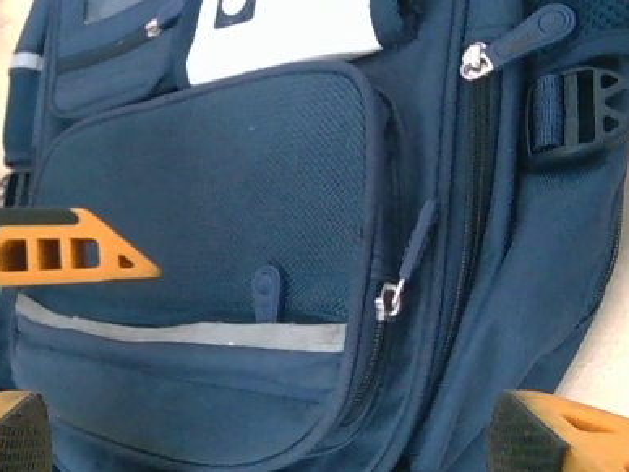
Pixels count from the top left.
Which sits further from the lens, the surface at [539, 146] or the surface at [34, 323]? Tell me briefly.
I think the surface at [34, 323].
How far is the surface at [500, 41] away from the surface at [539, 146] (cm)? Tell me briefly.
My estimate is 3.8 centimeters.
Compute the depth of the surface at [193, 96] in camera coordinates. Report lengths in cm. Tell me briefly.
28.7 centimeters.
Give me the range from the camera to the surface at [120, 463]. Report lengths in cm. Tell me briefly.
Somewhere near 27.1 centimeters.
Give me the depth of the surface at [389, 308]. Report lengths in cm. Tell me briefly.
About 21.5 centimeters.
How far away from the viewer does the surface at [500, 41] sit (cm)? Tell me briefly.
Its depth is about 21.7 centimeters.
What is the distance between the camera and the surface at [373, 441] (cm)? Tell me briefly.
22.1 centimeters from the camera.
